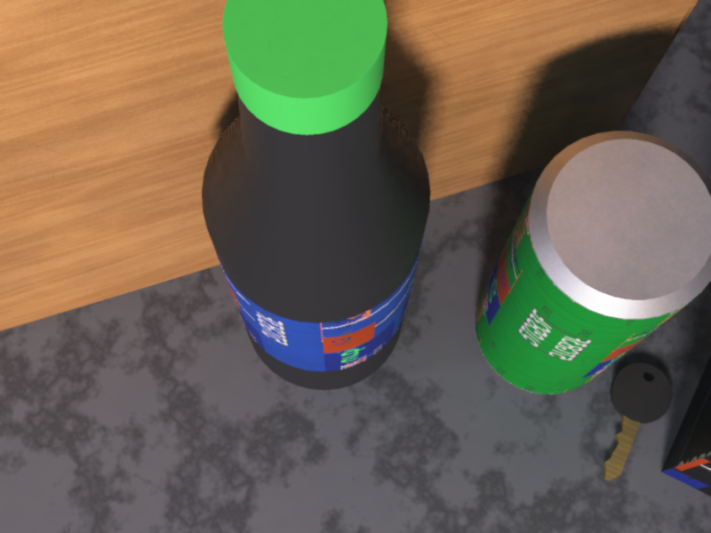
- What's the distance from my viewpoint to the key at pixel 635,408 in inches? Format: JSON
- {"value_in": 16.3}
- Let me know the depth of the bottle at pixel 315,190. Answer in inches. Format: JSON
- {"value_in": 9.6}
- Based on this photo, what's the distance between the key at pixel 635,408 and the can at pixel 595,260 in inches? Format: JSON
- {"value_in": 5.5}
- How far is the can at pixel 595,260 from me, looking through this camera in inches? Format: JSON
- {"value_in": 11.5}
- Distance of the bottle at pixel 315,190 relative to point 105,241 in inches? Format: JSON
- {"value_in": 5.6}
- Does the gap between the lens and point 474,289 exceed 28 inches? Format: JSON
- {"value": false}
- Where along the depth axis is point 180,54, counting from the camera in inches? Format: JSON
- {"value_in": 10.4}
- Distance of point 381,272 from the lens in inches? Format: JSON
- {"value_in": 11.1}
